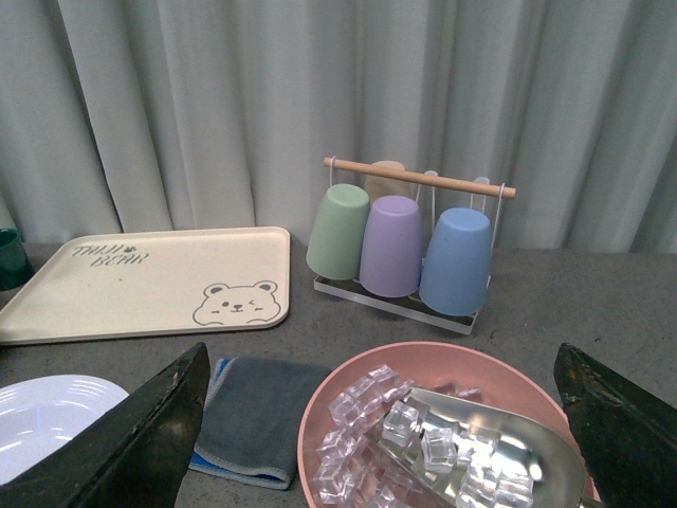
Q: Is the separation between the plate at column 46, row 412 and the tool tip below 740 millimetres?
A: yes
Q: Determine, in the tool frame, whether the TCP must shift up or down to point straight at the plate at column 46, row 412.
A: down
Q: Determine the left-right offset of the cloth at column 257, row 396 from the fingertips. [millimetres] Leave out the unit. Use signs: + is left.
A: 92
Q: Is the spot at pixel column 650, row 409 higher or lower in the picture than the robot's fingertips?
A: lower
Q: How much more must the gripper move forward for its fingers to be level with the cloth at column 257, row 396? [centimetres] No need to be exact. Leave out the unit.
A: 23
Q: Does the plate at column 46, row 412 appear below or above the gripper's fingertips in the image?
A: below
